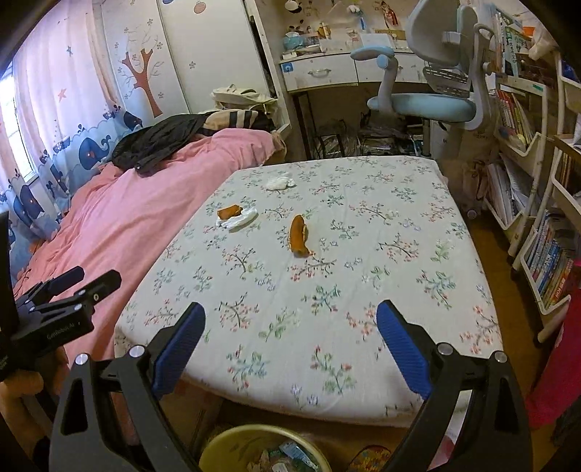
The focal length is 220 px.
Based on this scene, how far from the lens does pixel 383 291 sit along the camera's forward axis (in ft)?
0.708

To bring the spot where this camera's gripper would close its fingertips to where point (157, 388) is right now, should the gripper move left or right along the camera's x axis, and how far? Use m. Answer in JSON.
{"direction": "left", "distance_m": 0.047}

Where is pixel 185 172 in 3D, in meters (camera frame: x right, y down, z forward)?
(-0.297, -0.202, 0.561)

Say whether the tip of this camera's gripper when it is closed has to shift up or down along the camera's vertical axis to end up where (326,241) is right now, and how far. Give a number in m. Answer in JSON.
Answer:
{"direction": "up", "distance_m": 0.039}

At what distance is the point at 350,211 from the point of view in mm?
338

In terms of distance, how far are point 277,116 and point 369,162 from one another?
86.6 cm

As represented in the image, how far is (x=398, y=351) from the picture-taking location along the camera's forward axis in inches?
3.25

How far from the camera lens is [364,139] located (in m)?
1.375

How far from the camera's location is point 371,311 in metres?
0.202

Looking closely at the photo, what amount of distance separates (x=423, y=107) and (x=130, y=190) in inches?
36.77

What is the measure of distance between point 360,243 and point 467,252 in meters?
0.145

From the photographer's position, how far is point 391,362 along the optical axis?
156 mm

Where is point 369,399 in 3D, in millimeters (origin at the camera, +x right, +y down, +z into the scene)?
(63, 125, 139)

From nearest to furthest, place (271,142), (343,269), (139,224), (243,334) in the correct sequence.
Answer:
(243,334), (343,269), (139,224), (271,142)

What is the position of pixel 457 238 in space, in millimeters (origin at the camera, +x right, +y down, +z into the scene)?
(220, -7, 234)

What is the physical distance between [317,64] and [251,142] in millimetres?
721

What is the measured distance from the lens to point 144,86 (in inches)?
41.26

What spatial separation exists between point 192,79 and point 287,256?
4.723 feet

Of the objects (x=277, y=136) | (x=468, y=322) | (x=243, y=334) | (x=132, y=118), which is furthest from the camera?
(x=132, y=118)

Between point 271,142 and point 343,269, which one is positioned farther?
point 271,142

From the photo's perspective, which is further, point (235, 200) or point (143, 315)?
point (235, 200)

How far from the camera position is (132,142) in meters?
1.005

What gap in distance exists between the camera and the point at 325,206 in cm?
36.4

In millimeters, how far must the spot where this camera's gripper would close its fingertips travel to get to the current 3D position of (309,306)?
104

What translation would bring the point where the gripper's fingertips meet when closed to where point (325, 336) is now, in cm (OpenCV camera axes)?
(3.2, 5.1, 6.6)

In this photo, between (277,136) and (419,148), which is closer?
(277,136)

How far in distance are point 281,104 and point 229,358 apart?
1241mm
